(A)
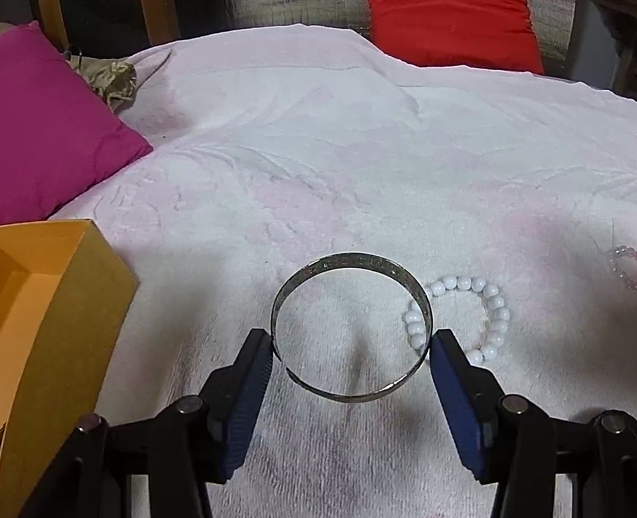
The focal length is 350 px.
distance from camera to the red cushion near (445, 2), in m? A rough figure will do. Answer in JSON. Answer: {"value_m": 0.59}
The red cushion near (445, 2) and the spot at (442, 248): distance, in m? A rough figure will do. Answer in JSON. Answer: {"value_m": 0.69}
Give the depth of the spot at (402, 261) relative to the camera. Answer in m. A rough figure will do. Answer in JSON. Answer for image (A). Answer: {"value_m": 0.23}
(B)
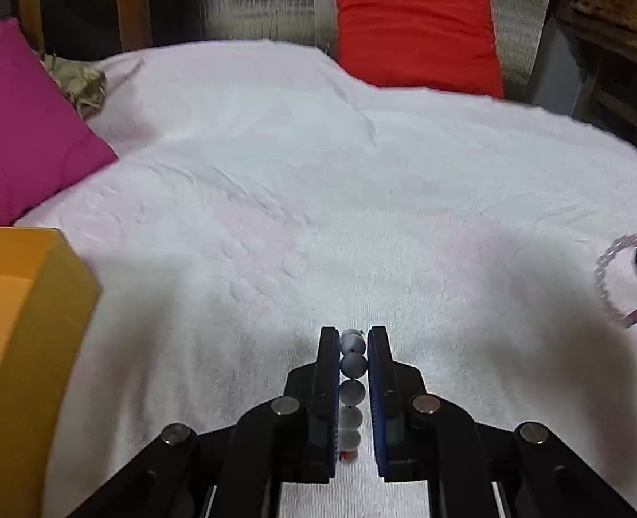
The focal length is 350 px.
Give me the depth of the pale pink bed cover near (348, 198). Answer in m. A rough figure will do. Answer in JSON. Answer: {"value_m": 0.31}
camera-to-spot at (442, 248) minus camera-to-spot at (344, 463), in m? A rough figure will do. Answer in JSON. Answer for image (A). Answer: {"value_m": 0.08}
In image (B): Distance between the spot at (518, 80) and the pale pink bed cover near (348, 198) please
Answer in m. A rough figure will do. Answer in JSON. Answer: {"value_m": 0.93}
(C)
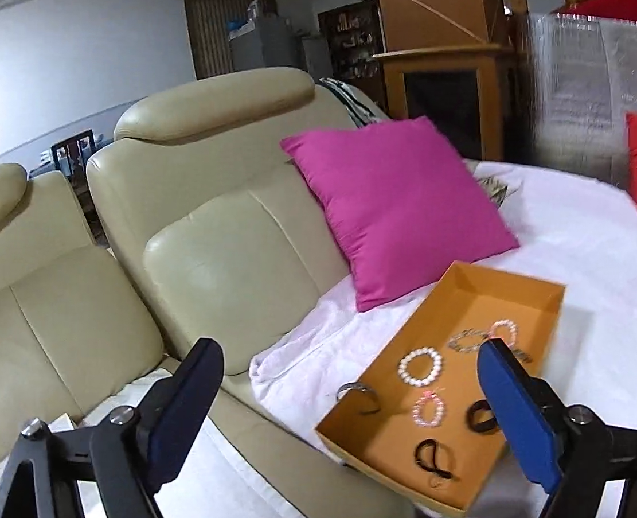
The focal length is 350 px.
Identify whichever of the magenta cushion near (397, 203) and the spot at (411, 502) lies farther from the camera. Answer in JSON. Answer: {"value": "magenta cushion near (397, 203)"}
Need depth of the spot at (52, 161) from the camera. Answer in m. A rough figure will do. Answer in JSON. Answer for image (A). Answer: {"value_m": 0.32}
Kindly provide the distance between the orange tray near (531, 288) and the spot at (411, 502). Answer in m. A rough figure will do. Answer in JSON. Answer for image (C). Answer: {"value_m": 0.36}
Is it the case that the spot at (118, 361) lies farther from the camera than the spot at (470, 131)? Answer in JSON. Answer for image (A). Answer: {"value": false}
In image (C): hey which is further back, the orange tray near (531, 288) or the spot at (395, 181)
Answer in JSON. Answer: {"value": "spot at (395, 181)"}
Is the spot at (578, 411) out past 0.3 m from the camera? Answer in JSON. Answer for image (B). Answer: {"value": false}
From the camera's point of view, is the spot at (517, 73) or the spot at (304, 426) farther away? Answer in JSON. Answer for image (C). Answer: {"value": "spot at (517, 73)"}
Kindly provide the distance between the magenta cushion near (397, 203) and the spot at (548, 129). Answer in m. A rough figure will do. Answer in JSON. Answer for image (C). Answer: {"value_m": 0.89}
